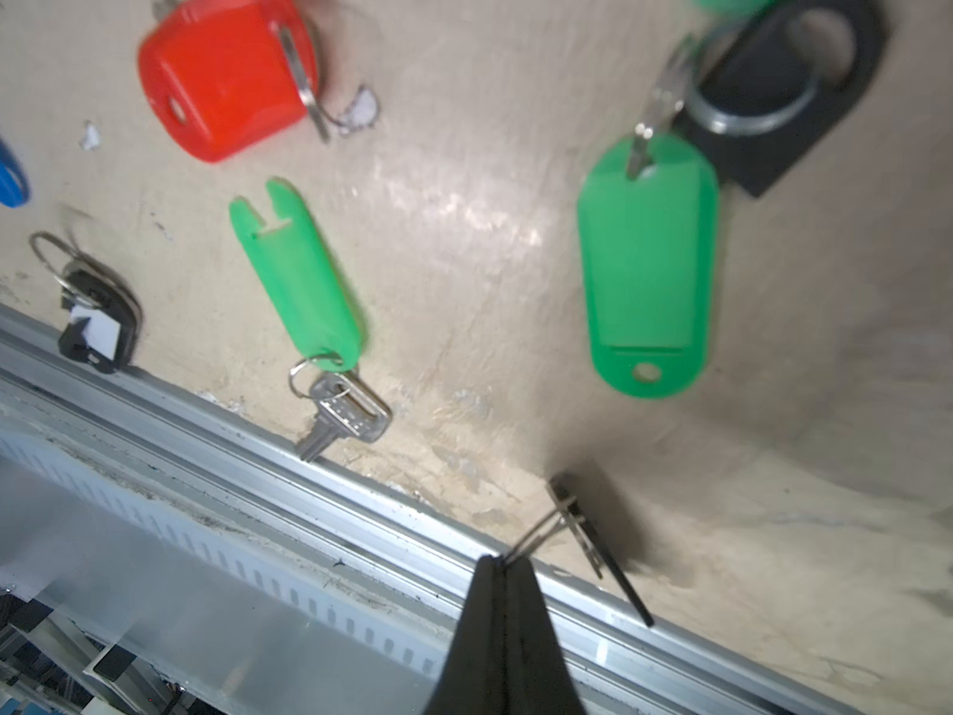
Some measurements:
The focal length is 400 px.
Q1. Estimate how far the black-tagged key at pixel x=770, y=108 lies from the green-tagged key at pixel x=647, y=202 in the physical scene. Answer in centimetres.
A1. 1.9 cm

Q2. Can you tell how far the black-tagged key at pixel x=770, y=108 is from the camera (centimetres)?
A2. 5.5 cm

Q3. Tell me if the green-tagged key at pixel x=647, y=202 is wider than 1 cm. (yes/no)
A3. yes

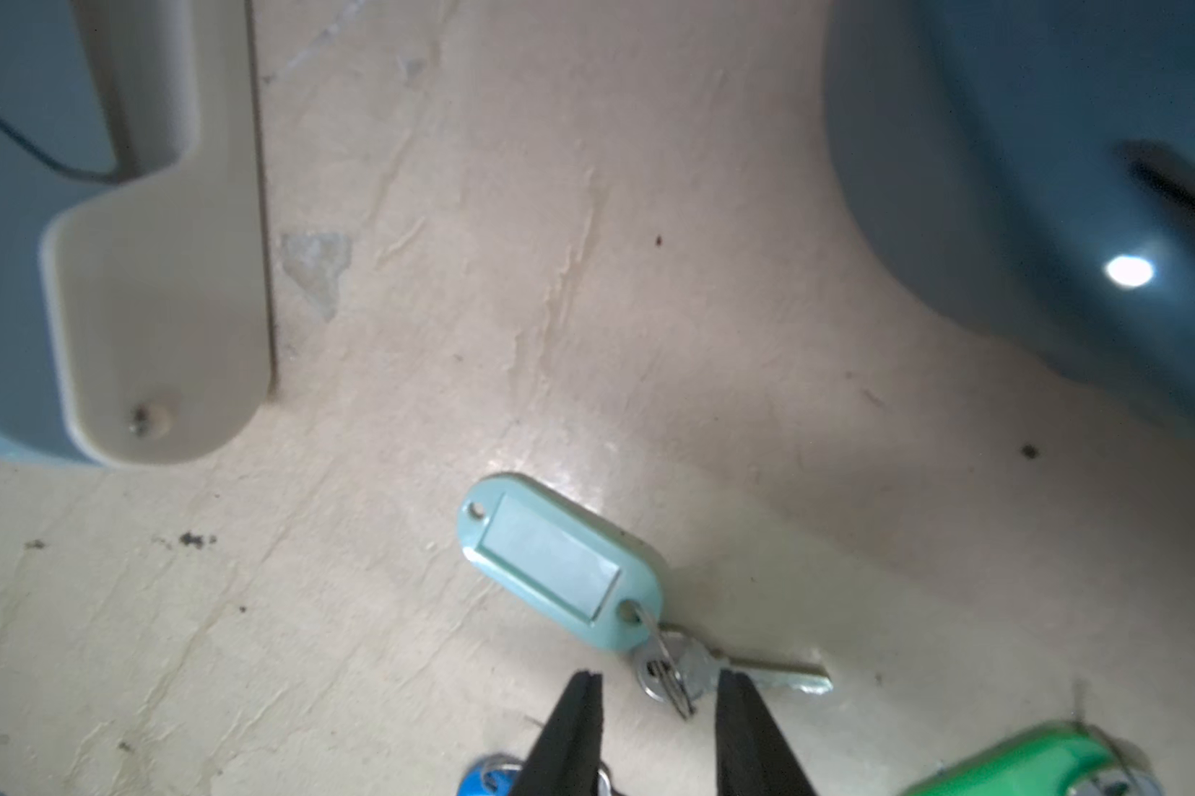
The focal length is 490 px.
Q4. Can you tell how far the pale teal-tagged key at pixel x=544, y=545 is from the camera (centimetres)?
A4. 10.5 cm

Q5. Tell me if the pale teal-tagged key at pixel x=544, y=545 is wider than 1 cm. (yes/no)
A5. yes

